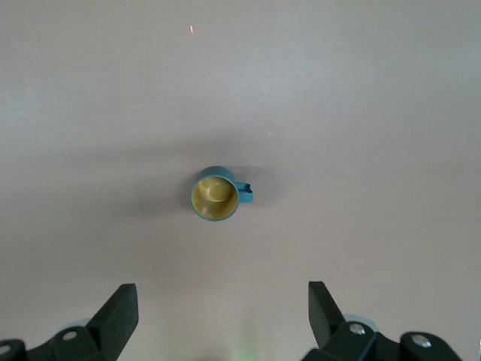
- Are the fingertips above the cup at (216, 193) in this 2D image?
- No.
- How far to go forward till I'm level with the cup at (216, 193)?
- About 41.5 centimetres, forward only.
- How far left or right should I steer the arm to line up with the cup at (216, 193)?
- 3.7 centimetres to the left.
